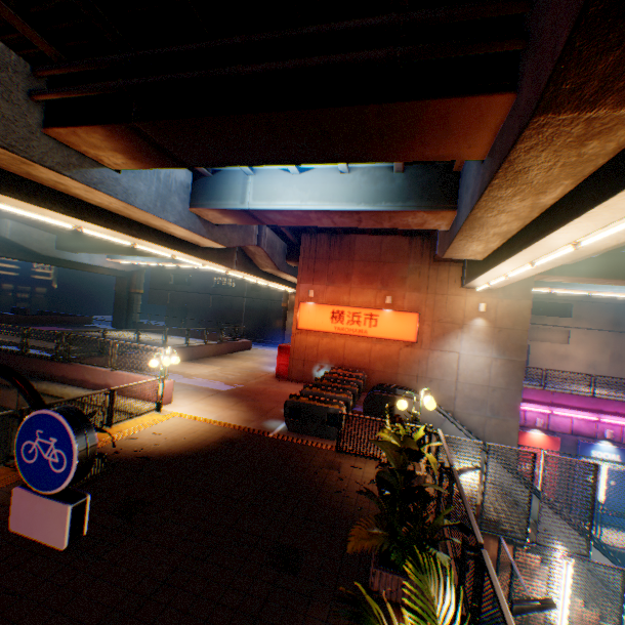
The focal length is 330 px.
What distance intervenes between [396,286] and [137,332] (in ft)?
48.7

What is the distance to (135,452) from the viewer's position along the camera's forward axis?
27.7 ft

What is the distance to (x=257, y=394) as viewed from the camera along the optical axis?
15.4m

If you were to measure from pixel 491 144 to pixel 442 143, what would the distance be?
3.00ft

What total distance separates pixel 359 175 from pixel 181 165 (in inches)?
221

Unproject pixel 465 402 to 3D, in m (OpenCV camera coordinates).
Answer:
(7.86, 4.61, 17.02)

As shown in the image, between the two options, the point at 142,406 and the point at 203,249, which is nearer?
the point at 142,406

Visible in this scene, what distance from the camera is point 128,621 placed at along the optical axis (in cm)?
403

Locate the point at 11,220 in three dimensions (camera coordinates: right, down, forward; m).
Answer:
(-23.95, -7.30, 25.67)

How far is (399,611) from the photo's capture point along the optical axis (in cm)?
460

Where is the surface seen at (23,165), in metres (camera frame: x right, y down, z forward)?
(-6.78, -3.44, 7.56)

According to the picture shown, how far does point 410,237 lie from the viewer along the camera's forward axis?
18.0 metres

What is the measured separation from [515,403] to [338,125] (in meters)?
16.1

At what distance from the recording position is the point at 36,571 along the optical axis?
15.0 feet

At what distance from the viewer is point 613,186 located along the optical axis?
16.0ft

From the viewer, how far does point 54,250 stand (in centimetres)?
2907

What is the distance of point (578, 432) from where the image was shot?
19.3 meters

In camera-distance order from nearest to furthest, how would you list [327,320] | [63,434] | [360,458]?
[63,434], [360,458], [327,320]

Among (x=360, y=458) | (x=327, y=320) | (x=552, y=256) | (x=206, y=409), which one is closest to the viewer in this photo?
(x=552, y=256)

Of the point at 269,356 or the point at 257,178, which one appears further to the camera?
the point at 269,356

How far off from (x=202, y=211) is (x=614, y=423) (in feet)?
80.6

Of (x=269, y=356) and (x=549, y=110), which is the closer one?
(x=549, y=110)

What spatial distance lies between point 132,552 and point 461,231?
33.7 ft
